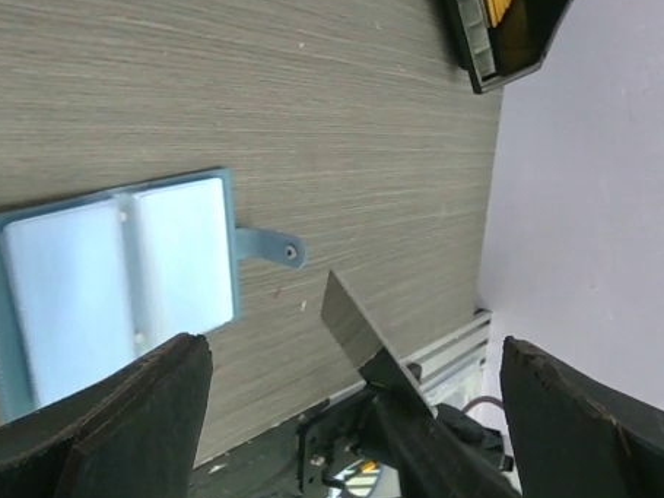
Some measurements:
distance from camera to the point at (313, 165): 436 mm.
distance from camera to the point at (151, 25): 312 mm.
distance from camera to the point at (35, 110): 274 mm.
